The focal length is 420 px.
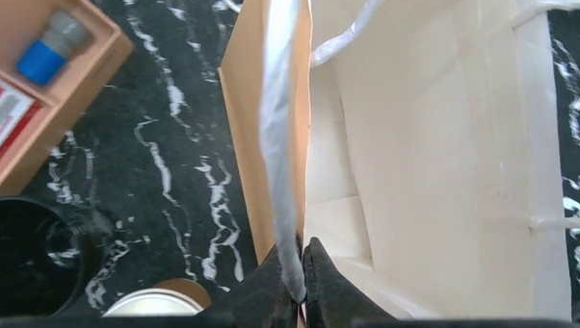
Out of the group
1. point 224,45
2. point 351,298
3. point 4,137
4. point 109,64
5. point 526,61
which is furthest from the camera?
point 224,45

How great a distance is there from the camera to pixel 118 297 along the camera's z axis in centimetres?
38.7

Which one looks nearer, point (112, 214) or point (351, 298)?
point (351, 298)

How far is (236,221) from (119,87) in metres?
0.165

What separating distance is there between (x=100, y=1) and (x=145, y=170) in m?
0.160

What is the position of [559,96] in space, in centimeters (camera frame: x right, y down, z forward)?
(28.2, -7.0, 42.5)

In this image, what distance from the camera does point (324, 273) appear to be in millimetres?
99

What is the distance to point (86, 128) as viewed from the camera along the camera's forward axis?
15.42 inches

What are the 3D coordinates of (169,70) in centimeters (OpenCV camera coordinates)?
(-11.2, -8.6, 39.9)

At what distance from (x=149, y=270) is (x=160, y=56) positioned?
0.201 metres

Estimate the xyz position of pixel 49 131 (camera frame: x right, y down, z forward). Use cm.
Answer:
(-20.3, -2.7, 36.2)

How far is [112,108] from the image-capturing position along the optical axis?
1.293 feet

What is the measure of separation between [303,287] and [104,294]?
1.166 feet

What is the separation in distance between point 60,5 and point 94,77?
63mm

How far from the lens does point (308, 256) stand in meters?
0.115

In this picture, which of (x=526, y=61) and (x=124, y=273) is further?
(x=124, y=273)

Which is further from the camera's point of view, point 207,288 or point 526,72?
point 207,288

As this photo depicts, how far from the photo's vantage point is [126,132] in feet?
1.294

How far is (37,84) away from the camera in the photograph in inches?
14.67

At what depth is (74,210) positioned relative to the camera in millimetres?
313

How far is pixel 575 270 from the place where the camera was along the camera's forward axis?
1.377ft

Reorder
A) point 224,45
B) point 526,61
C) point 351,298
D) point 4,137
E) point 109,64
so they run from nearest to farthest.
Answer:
1. point 351,298
2. point 526,61
3. point 4,137
4. point 109,64
5. point 224,45

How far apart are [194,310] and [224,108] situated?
0.191 meters
